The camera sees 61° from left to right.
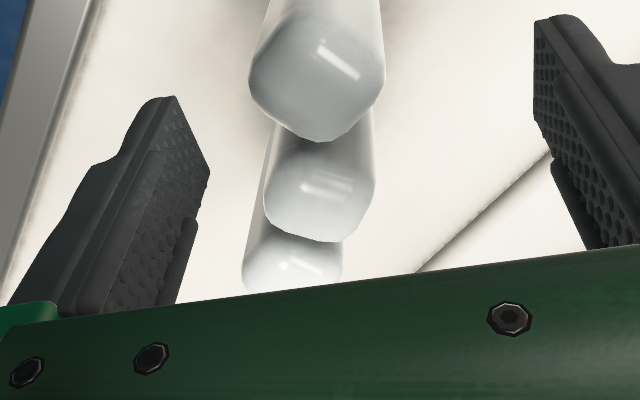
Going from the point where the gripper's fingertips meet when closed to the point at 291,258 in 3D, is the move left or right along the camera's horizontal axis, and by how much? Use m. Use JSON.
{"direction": "left", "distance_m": 0.020}

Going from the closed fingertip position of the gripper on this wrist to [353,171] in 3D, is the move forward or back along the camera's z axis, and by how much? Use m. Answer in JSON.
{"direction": "forward", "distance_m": 0.022}

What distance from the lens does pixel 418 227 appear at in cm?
34.0

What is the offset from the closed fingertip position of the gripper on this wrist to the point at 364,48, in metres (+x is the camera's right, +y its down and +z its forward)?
(0.003, -0.014, -0.004)

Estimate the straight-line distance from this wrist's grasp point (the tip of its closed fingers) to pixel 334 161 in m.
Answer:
0.026

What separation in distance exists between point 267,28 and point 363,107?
1.46 inches

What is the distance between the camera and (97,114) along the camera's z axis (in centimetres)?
29.7

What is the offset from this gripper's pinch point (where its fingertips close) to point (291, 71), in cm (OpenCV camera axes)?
(-1.7, -0.8, -0.6)

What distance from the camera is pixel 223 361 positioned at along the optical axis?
0.065 meters

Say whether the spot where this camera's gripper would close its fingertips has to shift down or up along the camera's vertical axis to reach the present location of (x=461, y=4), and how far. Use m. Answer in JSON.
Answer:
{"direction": "up", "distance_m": 0.063}

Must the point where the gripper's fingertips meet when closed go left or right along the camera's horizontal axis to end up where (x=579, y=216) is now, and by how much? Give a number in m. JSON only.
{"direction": "right", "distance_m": 0.044}

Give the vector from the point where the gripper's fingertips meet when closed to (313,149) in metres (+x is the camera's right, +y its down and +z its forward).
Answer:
(-0.011, 0.011, 0.022)

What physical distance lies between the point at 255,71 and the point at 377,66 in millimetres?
34

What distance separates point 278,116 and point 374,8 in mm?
52

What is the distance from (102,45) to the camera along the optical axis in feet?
0.889

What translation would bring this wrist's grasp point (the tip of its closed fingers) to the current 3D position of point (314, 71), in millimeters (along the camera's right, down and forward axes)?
(-11, -7, -7)

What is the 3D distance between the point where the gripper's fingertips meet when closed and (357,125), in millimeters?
41

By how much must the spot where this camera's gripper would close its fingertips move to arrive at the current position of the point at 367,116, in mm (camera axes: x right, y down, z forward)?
(8, -4, 51)

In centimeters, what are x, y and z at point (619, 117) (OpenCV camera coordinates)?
(5.4, -1.5, 9.7)

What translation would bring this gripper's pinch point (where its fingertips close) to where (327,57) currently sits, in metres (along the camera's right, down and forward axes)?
(-0.007, -0.011, -0.008)
